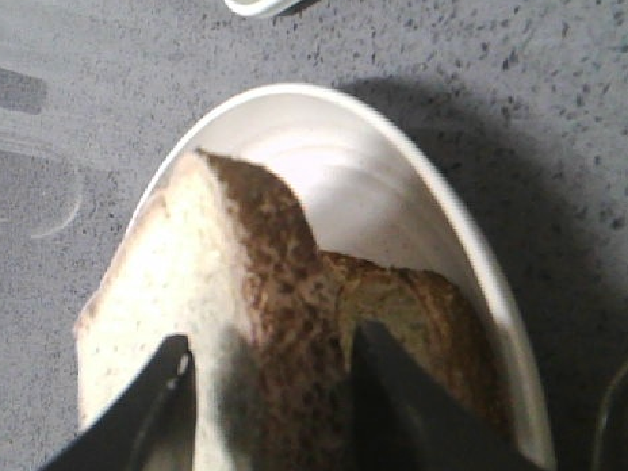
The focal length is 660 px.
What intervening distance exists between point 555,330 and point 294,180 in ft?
0.30

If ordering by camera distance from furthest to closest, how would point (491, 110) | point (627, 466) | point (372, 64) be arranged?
point (372, 64) > point (491, 110) > point (627, 466)

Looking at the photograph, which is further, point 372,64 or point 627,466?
point 372,64

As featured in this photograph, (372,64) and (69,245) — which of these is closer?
(372,64)

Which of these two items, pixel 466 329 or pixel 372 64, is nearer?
pixel 466 329

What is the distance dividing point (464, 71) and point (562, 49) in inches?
0.96

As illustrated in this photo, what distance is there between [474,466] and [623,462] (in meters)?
0.06

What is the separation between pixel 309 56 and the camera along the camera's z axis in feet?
0.69

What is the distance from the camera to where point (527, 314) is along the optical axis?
14.2 cm

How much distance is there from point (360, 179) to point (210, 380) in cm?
8.1

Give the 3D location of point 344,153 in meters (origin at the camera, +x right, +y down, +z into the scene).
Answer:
(0.008, -0.023, 0.183)

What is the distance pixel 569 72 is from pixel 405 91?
1.79 inches

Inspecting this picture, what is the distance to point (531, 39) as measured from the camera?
148 mm

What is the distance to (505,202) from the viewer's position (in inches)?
5.93

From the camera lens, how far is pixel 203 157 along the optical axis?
0.12m

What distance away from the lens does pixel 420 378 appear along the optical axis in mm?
95

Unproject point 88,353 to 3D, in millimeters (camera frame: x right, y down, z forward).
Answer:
(-63, 33, 185)

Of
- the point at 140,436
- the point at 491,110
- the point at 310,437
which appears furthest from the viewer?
the point at 491,110

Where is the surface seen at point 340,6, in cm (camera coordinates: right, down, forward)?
(0.8, -7.0, 20.0)

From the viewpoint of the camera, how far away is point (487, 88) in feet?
0.51

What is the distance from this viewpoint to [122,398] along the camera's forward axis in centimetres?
9.0

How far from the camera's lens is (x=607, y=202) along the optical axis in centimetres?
13.2

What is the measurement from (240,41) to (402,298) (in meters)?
0.14
